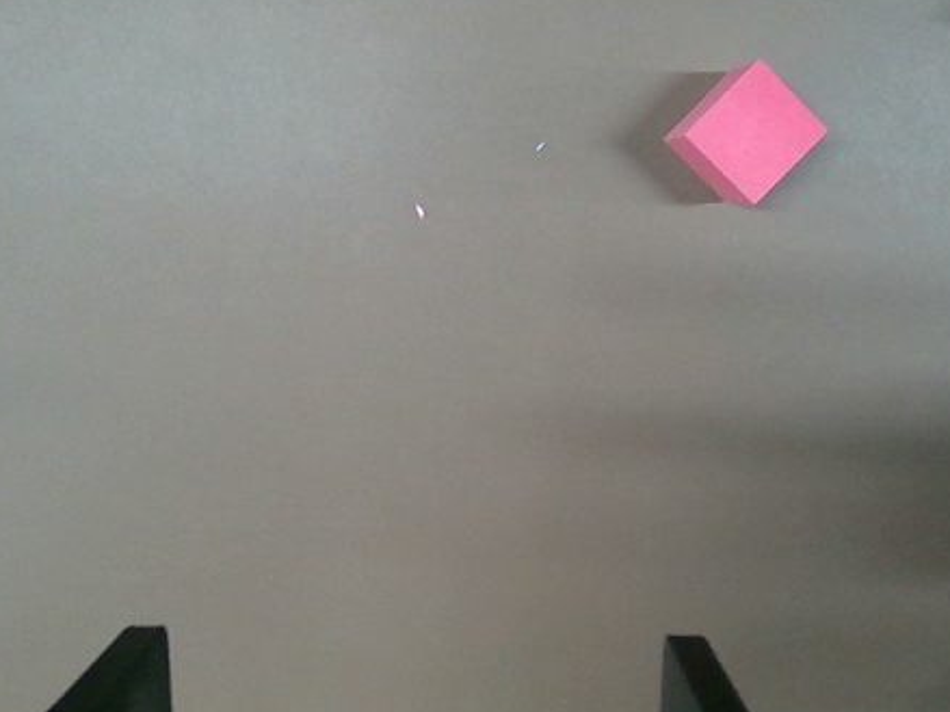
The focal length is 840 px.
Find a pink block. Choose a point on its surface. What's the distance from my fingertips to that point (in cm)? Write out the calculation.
Where the fingertips would meet: at (417, 677), depth ≈ 16.4 cm
Pink block: at (749, 133), depth ≈ 49.2 cm
Ahead = object depth - fingertip depth = 49.2 - 16.4 = 32.8 cm
Right of the fingertips ≈ 17.5 cm
Down from the fingertips ≈ -19.6 cm
Straight-line distance = sqrt(ahead^2 + right^2 + down^2) = sqrt(32.8^2 + 17.5^2 + (-19.6)^2) = 42.0 cm
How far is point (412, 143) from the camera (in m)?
0.55
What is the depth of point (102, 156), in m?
0.56
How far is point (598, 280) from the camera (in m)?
0.57
